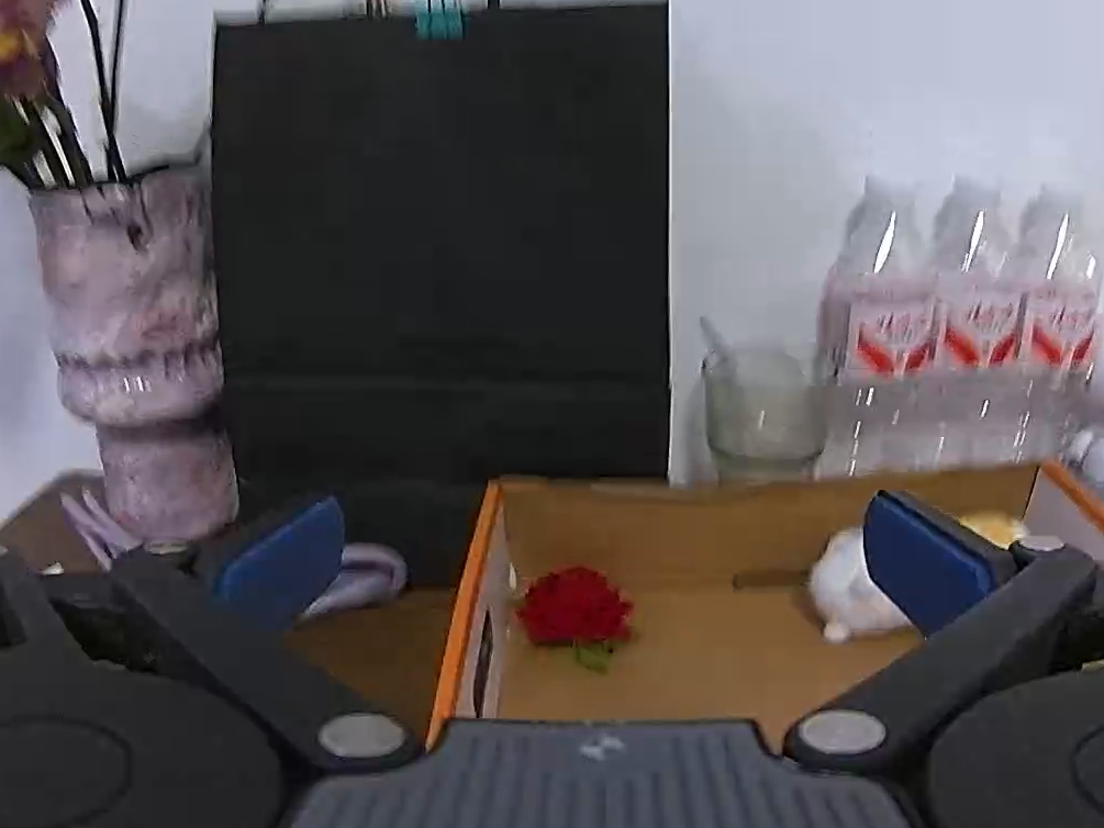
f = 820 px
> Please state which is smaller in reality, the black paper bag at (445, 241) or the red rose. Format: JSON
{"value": "red rose"}
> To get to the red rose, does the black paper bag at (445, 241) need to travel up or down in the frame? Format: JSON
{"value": "down"}
